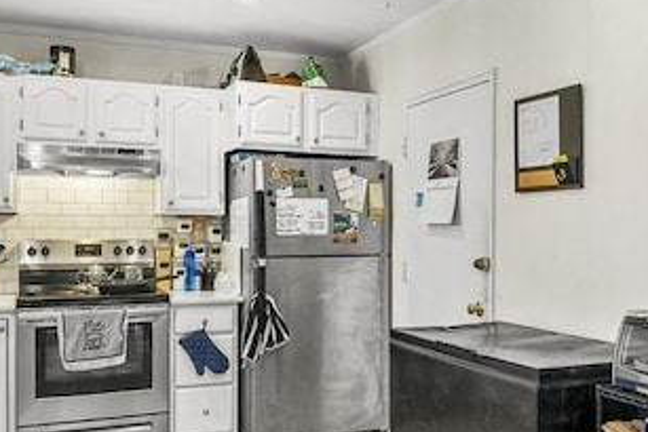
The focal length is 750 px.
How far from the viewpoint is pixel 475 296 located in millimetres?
3636

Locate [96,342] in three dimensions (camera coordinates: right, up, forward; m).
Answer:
(-1.22, -0.69, 4.07)

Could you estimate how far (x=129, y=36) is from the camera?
16.0ft

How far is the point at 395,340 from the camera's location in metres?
3.12

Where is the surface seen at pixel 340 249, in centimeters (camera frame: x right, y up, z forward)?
(10, -21, 449)

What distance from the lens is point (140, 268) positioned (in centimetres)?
482

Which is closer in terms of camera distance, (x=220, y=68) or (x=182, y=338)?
(x=182, y=338)

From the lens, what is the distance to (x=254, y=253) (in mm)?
4296

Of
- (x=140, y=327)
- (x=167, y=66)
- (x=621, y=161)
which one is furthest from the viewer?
(x=167, y=66)

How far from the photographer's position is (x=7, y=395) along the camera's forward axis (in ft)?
13.1

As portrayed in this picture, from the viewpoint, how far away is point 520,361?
2.40 meters

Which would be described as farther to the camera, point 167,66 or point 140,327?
point 167,66

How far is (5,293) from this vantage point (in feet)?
15.0

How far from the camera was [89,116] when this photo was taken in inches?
176

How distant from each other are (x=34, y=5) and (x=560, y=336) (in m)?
3.27

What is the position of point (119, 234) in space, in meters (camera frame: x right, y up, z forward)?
(-1.29, -0.13, 4.81)

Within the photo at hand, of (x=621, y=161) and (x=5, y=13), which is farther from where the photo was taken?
(x=5, y=13)

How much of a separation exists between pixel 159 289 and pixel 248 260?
761mm

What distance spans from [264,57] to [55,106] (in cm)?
146

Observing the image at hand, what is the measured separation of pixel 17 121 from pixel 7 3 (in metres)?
0.64

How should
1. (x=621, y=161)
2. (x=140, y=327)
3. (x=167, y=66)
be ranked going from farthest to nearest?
1. (x=167, y=66)
2. (x=140, y=327)
3. (x=621, y=161)

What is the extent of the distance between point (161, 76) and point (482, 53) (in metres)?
2.27

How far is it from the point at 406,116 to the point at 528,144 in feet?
4.16
